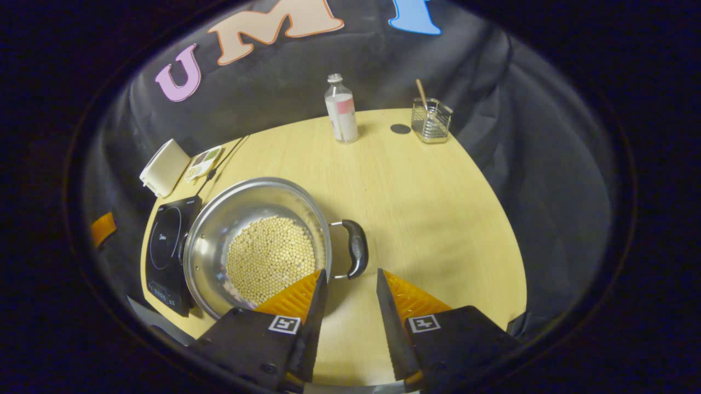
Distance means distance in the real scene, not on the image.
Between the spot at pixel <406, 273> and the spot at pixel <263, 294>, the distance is 9.3 inches.
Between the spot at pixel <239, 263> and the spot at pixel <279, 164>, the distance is 11.1 inches.
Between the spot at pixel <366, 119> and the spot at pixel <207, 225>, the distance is 20.8 inches.
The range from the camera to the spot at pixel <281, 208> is 11.6 inches.
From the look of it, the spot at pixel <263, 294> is 9.0 inches from the camera.
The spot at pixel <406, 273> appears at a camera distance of 9.2 inches.
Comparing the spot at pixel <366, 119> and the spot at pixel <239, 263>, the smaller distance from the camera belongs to the spot at pixel <239, 263>.
